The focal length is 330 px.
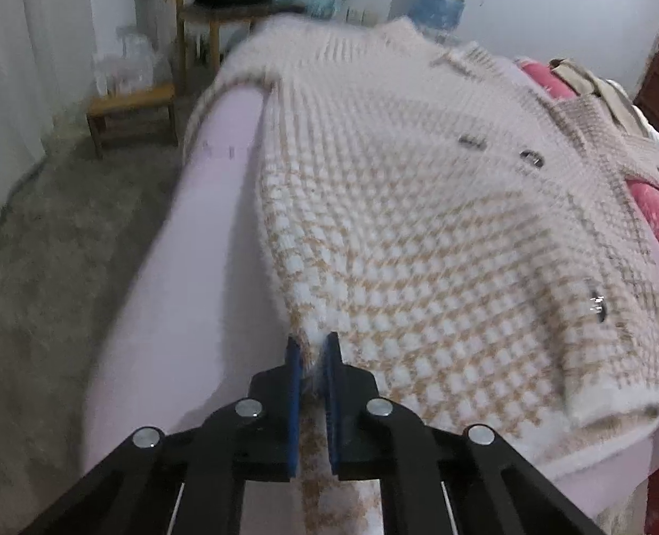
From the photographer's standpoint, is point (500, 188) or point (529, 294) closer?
point (529, 294)

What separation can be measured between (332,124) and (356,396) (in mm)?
206

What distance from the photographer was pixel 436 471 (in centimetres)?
6.0

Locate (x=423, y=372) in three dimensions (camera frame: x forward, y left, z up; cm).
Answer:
(13.6, -4.2, -4.6)

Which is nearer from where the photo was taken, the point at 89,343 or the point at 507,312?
the point at 507,312

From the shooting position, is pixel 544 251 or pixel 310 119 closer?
pixel 544 251

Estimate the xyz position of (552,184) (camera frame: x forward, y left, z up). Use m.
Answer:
(0.251, -0.212, 0.077)

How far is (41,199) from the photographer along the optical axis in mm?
725

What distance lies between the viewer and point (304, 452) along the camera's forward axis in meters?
0.106

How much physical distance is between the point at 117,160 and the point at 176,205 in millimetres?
949

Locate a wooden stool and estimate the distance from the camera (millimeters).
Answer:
[133, 100], 782 millimeters

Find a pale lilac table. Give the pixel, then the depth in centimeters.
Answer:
[200,249], 17.4 centimeters

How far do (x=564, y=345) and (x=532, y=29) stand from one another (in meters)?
2.119

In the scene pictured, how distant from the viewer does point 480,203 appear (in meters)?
0.192

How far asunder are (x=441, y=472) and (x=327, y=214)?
0.455 ft

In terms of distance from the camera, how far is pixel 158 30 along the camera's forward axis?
1114 millimetres

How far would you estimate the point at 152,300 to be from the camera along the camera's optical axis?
0.154 m

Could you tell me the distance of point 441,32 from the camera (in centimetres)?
127.3

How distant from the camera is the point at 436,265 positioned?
171 millimetres
